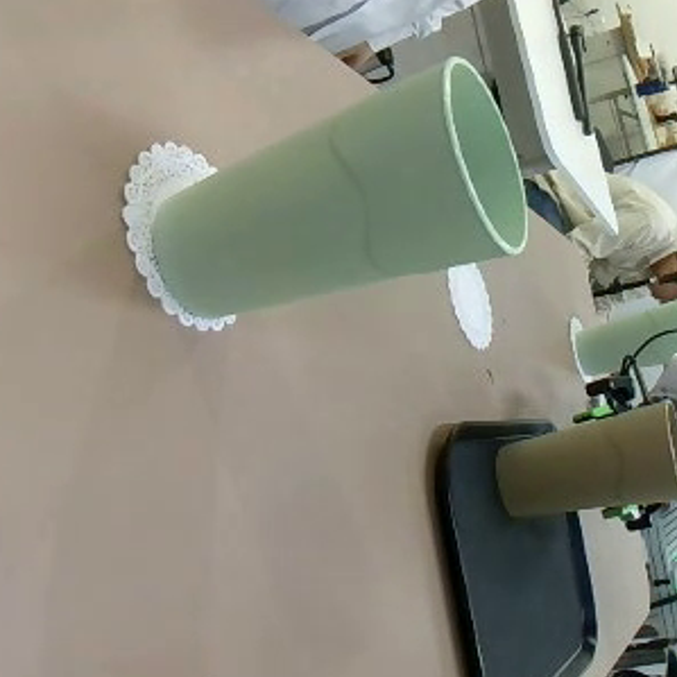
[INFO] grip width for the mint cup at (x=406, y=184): 6.9 cm
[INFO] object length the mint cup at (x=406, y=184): 17.2 cm
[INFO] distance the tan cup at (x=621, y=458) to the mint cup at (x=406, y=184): 40.9 cm
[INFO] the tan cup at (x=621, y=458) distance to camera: 66.0 cm
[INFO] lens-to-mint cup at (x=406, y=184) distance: 30.6 cm
